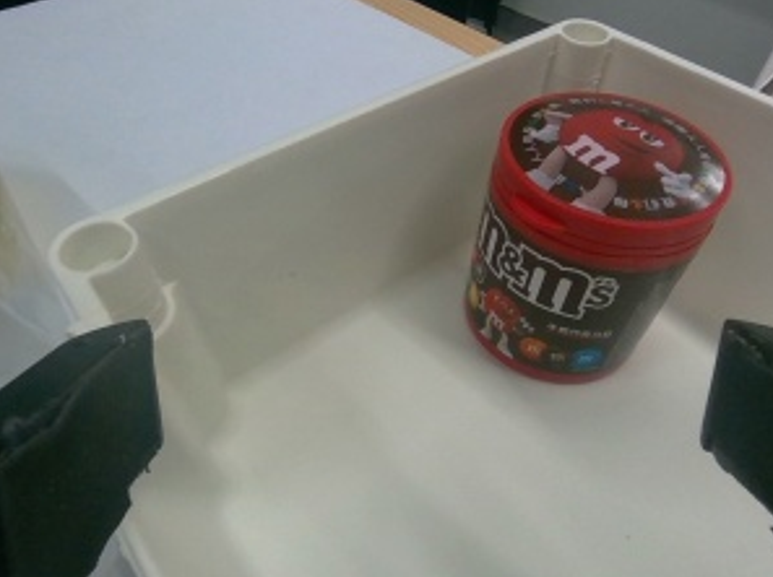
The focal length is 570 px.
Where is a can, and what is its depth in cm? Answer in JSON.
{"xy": [610, 175], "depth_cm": 14.8}
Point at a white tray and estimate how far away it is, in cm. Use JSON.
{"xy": [389, 482], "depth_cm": 17.2}
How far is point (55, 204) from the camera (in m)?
0.253
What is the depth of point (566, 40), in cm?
19.3
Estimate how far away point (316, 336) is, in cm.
20.3
